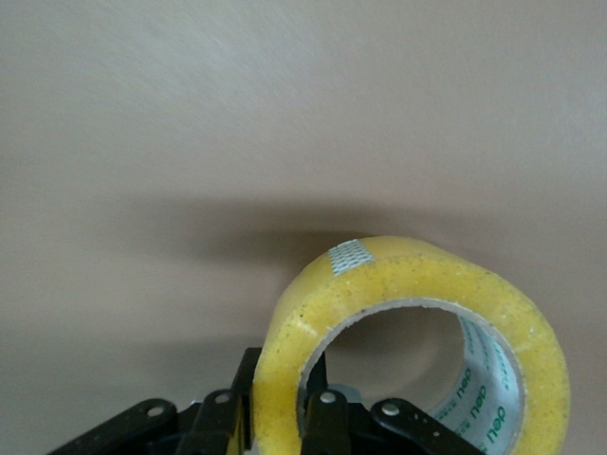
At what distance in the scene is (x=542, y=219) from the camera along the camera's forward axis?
0.19 m

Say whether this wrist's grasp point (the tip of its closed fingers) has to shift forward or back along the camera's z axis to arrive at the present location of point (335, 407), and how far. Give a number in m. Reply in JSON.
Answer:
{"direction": "back", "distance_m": 0.053}

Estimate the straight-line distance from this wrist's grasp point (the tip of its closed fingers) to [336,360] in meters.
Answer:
0.03

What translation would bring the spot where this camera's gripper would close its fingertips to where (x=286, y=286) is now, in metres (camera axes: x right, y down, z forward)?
(0.001, -0.035, 0.019)

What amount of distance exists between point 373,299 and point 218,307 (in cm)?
9.2

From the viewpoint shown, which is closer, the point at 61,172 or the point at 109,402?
the point at 61,172

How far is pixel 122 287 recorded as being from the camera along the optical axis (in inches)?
6.93

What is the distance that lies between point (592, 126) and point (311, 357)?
17.4 centimetres

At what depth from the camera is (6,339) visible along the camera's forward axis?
6.96 inches

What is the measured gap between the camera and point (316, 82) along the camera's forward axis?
16.2 cm

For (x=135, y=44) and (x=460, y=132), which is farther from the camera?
(x=460, y=132)

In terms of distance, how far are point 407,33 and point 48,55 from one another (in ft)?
0.50

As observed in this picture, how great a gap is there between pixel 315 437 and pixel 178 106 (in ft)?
0.45

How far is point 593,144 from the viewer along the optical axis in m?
0.18

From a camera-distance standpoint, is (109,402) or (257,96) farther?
(109,402)

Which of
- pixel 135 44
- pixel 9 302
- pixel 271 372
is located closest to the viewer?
pixel 271 372

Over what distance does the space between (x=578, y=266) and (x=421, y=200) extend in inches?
3.80

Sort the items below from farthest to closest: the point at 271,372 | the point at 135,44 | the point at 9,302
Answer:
the point at 9,302, the point at 135,44, the point at 271,372

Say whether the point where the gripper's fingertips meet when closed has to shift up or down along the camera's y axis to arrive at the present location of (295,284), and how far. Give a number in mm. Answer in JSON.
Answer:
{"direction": "up", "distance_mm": 40}

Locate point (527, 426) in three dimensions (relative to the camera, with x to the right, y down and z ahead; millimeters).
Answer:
(76, 67, 126)

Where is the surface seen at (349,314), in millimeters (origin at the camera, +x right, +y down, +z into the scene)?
(14, 27, 121)

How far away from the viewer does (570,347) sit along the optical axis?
0.21 metres

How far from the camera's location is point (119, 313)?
0.18m

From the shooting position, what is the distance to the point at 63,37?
0.487ft

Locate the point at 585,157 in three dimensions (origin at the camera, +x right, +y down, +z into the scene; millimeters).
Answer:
(138, -37, 180)

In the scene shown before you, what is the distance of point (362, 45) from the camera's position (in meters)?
0.16

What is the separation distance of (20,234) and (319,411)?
0.507 ft
